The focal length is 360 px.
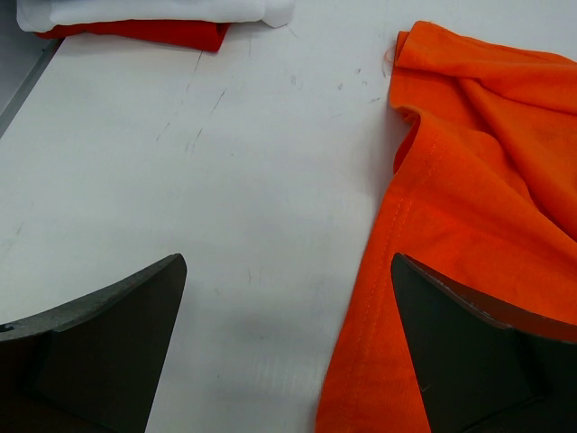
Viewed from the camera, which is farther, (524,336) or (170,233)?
(170,233)

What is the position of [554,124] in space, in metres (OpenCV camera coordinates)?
(0.190, -0.070, 0.251)

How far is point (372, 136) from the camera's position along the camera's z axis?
24.9 cm

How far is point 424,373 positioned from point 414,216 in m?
0.115

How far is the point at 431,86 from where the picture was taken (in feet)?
0.872

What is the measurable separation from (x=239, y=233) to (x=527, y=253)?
171 millimetres

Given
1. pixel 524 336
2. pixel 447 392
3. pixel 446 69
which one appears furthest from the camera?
pixel 446 69

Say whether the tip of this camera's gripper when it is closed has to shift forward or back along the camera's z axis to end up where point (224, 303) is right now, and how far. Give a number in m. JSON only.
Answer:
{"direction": "forward", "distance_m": 0.051}

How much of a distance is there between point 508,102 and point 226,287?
242mm

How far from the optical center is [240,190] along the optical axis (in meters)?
0.232

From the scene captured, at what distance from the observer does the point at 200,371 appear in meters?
0.185

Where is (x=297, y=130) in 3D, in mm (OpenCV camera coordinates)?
(5, -65, 252)

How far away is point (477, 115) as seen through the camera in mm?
250

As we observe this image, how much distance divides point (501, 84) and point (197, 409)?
29.3 centimetres

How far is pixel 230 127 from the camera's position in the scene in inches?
10.03

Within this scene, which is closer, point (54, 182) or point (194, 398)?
point (194, 398)

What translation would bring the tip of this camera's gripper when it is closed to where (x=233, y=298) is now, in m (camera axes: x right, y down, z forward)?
(-0.031, 0.026, 0.052)

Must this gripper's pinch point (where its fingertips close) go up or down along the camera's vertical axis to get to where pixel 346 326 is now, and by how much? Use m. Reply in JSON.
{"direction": "down", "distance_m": 0.039}

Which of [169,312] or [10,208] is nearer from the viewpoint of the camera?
[169,312]

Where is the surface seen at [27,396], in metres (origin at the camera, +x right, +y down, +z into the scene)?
(-0.047, 0.031, 0.063)

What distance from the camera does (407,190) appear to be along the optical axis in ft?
0.695

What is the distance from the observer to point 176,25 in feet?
0.907

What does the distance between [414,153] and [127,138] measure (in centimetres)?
19.6

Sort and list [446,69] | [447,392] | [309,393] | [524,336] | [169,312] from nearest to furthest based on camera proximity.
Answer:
[524,336]
[447,392]
[169,312]
[309,393]
[446,69]

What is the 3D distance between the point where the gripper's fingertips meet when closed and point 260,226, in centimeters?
7.4

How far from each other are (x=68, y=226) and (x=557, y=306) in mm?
293

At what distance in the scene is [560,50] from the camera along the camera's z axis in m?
0.284
